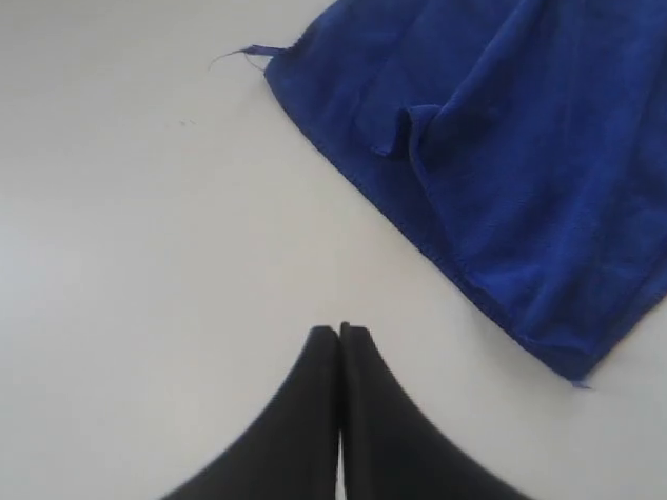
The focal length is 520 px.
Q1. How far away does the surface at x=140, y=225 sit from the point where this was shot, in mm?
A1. 362 mm, roughly.

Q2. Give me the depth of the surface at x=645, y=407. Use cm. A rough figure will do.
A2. The surface at x=645, y=407 sits about 29 cm away.

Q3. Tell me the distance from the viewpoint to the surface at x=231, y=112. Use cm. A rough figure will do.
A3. Roughly 38 cm.

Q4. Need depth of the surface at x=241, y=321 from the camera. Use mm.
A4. 334 mm, roughly.

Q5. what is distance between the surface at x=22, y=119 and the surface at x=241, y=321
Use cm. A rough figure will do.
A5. About 24 cm apart.

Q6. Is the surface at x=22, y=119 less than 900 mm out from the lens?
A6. yes

